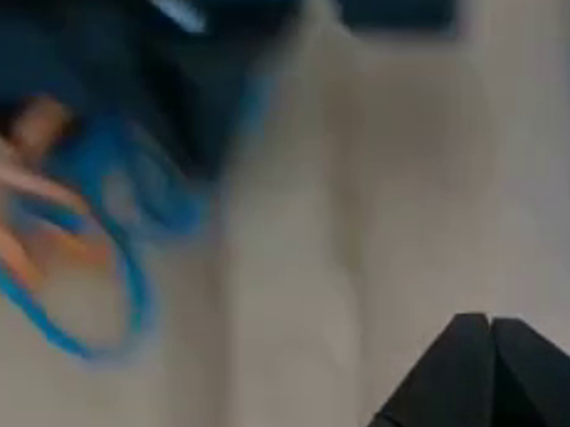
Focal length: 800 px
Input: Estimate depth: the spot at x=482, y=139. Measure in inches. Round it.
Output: Approximately 11 in.
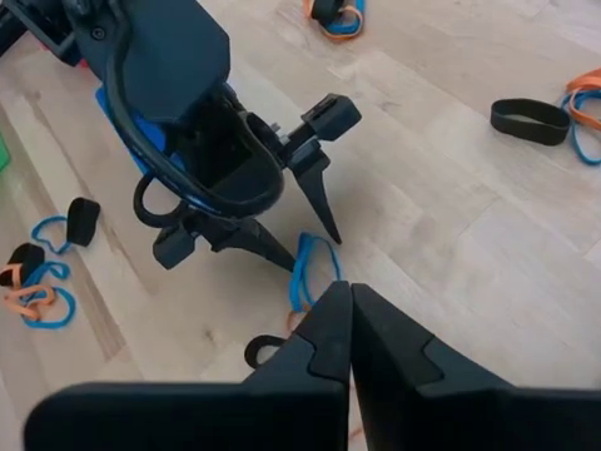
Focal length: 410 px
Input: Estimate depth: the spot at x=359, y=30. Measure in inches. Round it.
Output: Approximately 16 in.
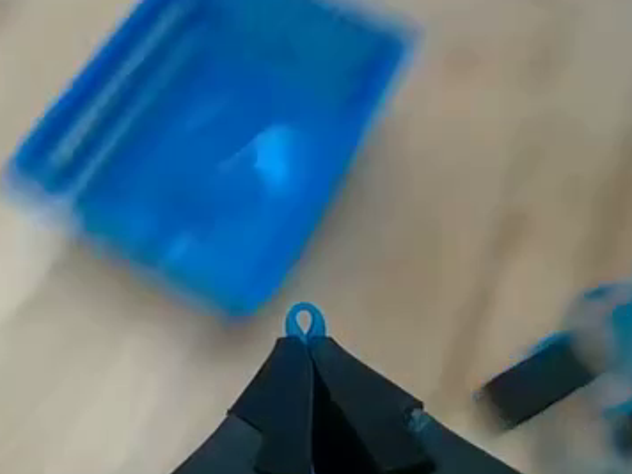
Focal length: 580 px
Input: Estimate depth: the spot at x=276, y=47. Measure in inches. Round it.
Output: Approximately 12 in.
